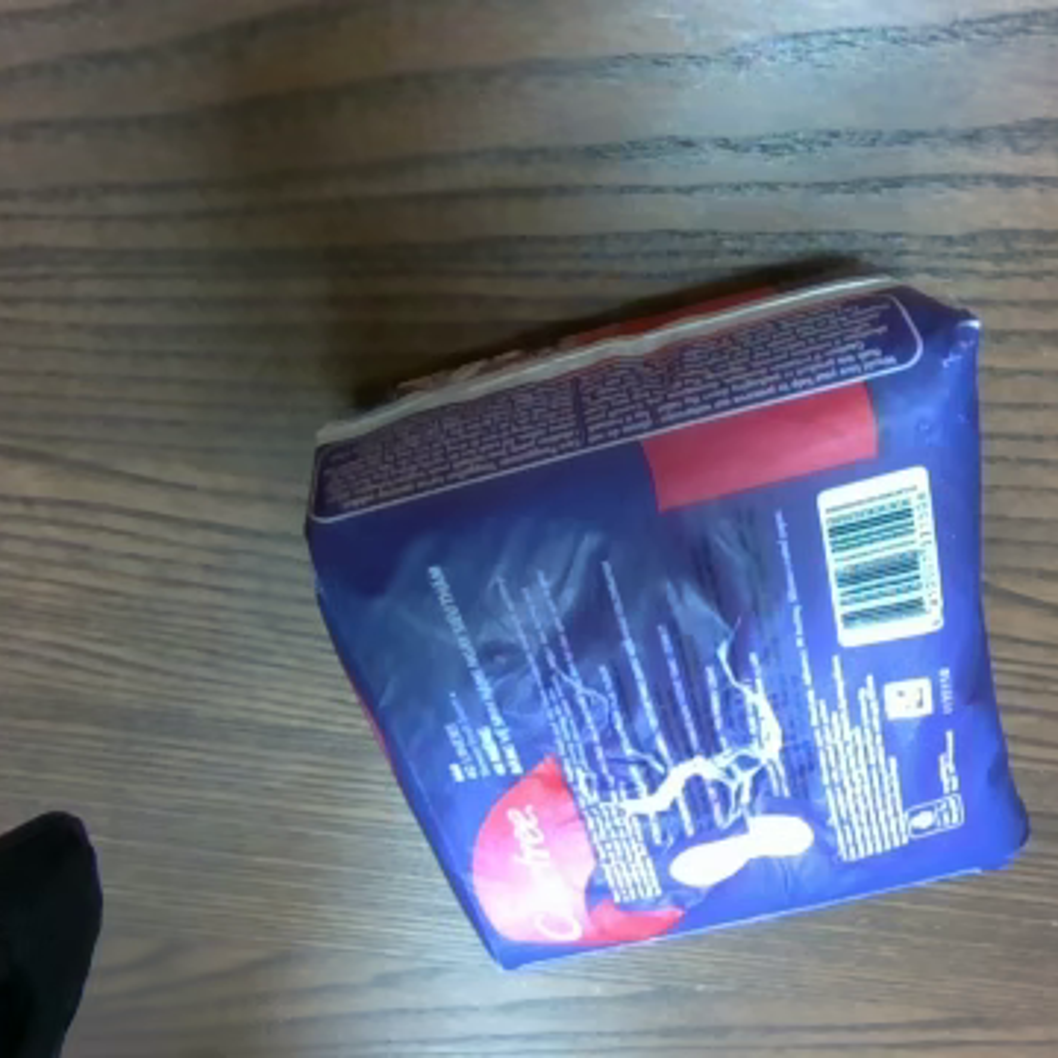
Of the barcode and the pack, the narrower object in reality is the barcode.
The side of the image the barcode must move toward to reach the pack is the left.
